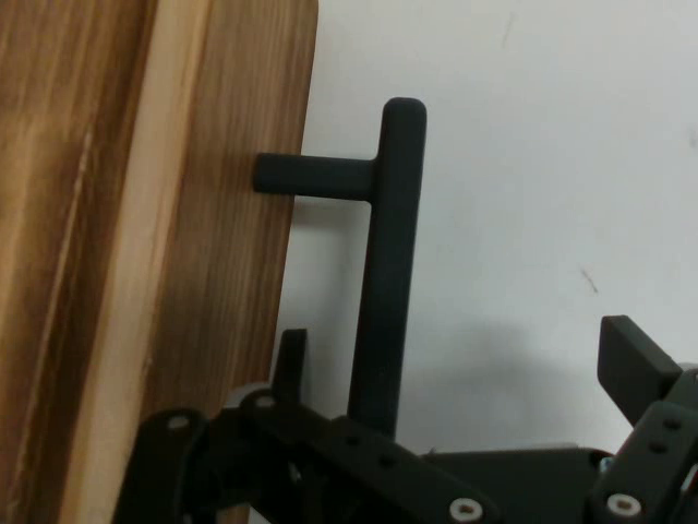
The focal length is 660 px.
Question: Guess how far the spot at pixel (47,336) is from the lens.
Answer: ~5 inches

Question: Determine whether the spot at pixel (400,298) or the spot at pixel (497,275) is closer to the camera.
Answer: The spot at pixel (400,298)

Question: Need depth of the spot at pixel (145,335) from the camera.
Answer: ~6 inches

